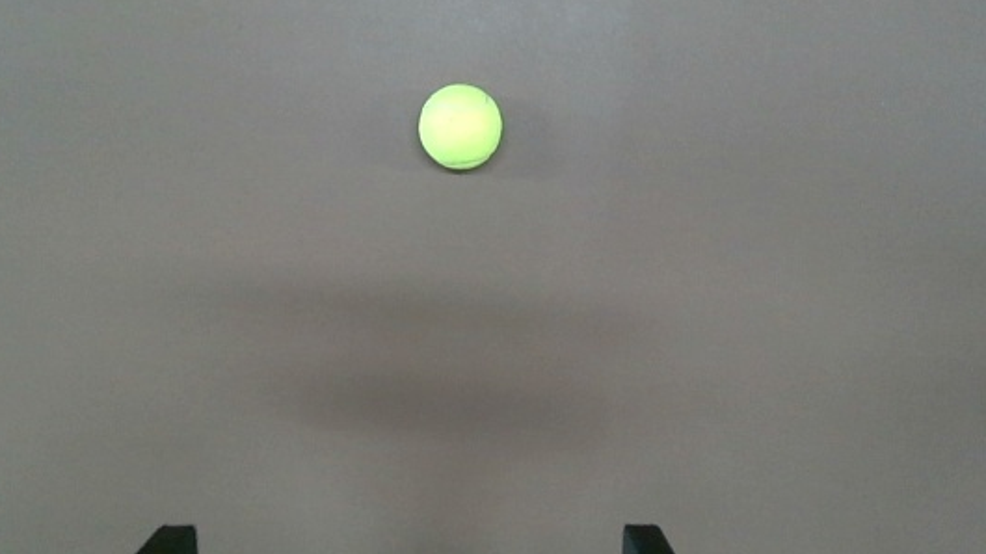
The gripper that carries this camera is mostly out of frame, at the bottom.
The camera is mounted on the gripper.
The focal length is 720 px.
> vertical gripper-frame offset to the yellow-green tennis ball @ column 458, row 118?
up: 14.0 centimeters
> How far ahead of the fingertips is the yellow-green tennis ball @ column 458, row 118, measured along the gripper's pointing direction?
around 40.6 centimeters
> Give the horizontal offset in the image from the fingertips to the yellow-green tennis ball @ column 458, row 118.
right: 1.0 centimeters
